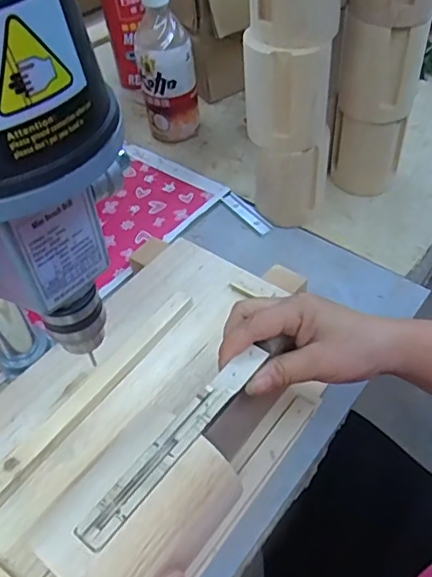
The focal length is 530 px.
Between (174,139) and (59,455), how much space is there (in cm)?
44.3

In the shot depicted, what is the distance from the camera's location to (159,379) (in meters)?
0.441

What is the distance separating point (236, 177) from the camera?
65.7cm

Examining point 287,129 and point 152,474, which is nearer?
point 152,474

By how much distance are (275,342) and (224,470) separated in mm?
87

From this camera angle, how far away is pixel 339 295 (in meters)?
0.520

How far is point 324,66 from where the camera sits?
458 millimetres

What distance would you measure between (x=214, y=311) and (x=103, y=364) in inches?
4.14

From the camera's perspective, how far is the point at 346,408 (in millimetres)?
429

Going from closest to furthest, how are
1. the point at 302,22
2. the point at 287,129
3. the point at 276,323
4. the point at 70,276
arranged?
the point at 70,276, the point at 276,323, the point at 302,22, the point at 287,129

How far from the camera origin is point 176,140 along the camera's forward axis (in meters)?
0.701

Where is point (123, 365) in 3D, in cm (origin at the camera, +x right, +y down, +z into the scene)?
(-7.7, 6.4, 45.3)

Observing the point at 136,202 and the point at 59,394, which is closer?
the point at 59,394

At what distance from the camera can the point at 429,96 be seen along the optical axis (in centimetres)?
73.1

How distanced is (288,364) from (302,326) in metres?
0.026

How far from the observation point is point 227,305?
0.479 metres

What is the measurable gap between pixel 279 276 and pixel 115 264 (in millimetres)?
186

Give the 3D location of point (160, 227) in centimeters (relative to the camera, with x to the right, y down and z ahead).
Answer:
(-6.3, -6.9, 60.8)

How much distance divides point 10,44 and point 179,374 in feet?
1.046

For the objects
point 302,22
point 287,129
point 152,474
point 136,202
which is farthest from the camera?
point 136,202

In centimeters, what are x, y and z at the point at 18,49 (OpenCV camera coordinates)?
(-6.0, -7.2, 16.2)

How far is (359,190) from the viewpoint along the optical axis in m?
0.613

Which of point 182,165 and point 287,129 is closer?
point 287,129
